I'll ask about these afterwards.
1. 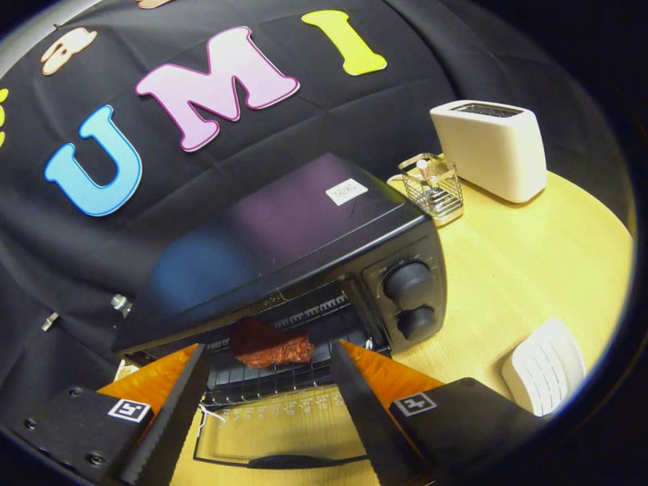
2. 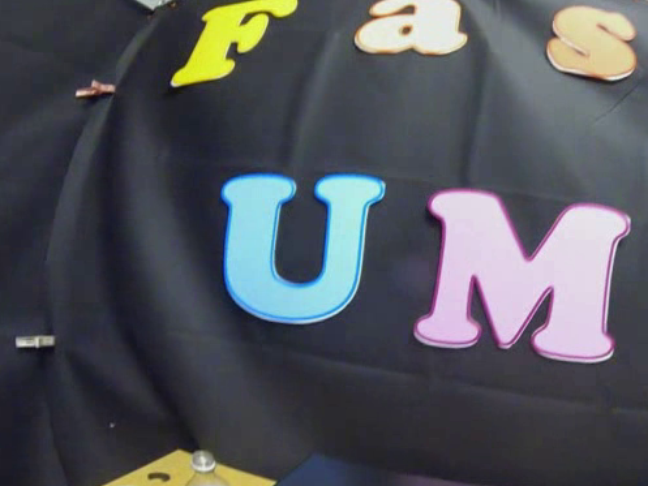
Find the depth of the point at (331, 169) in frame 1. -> 0.291 m
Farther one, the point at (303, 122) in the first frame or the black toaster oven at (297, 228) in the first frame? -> the point at (303, 122) in the first frame
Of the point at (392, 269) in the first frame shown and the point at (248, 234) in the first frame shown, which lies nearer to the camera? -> the point at (392, 269) in the first frame shown
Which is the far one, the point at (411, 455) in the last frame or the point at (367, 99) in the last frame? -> the point at (367, 99) in the last frame
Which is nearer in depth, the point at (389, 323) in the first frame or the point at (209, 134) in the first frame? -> the point at (389, 323) in the first frame
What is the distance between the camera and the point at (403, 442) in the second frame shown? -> 0.664 m
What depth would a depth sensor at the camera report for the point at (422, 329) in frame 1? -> 0.200 m
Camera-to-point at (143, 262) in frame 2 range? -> 0.889 m
